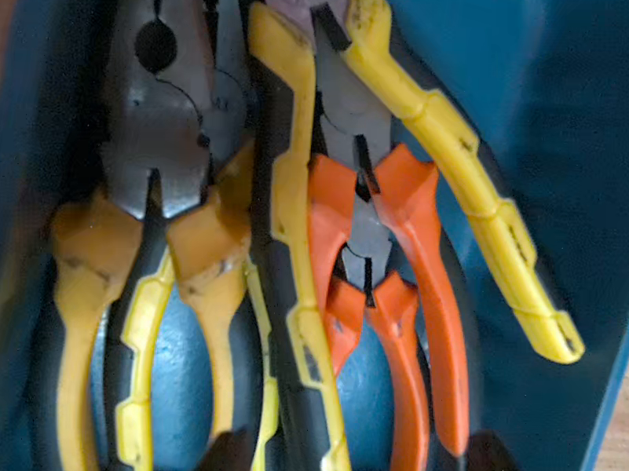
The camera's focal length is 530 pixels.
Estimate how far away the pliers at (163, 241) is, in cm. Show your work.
Real size ≈ 4.5 cm
Edge pixels: (53, 249), (249, 235)
Apparent size = sqrt((249 - 53)^2 + (249 - 235)^2) = 196 px
Depth = focal length * real size / apparent size = 530 * 4.5 / 196 = 12.2 cm
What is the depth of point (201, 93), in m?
0.124
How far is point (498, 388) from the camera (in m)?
0.186
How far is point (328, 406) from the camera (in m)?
0.138
